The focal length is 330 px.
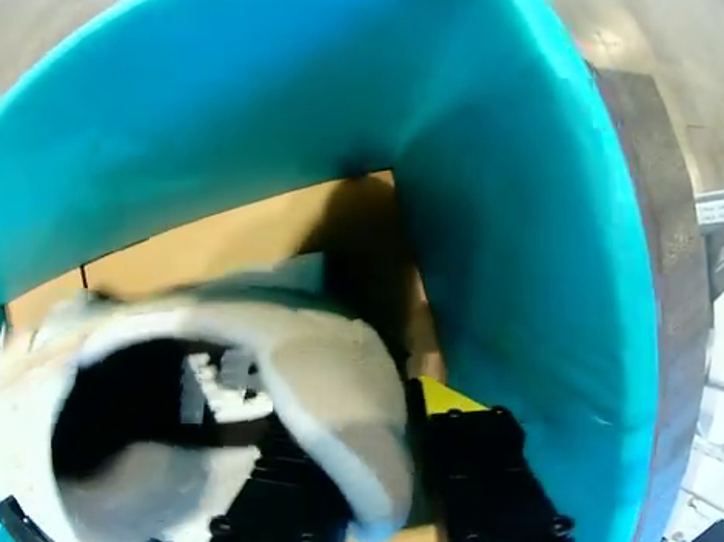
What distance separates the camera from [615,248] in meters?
0.04

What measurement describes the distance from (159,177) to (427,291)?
135 mm

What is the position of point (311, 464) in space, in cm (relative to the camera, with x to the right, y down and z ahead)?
(-1.4, 4.9, 7.2)

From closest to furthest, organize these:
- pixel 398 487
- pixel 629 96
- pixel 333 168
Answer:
pixel 398 487
pixel 333 168
pixel 629 96

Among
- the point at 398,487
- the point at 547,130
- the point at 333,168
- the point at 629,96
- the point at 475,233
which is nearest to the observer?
the point at 547,130

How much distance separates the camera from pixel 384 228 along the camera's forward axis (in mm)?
168

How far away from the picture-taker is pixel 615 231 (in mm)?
39

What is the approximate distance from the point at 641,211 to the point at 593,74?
0.404ft

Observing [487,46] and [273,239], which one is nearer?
[487,46]

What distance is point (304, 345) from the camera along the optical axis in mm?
81

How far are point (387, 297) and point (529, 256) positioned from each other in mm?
109

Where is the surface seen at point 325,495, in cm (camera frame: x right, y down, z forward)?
(-1.0, 5.3, 6.4)

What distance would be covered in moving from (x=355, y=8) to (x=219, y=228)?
0.14 metres

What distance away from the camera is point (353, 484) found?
0.06 m

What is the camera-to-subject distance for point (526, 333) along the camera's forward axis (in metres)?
0.07

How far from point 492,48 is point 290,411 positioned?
0.09 m

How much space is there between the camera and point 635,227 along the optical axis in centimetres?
3.7

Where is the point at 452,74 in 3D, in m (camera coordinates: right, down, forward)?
(0.021, -0.049, 0.067)

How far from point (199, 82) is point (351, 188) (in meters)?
0.11

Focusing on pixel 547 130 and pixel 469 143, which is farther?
pixel 469 143

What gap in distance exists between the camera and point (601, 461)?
0.159 ft

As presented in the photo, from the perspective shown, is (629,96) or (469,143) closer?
(469,143)

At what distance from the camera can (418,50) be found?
0.07 m
